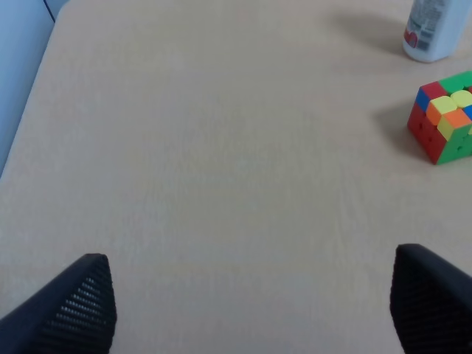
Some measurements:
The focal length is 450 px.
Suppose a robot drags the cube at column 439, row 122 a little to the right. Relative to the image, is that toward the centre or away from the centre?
away from the centre
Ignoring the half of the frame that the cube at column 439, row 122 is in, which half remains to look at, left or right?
left
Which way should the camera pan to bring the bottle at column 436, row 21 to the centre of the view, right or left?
right
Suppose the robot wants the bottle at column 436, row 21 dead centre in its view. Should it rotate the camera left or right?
right
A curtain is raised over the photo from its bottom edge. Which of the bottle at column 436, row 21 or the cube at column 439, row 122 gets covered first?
the cube
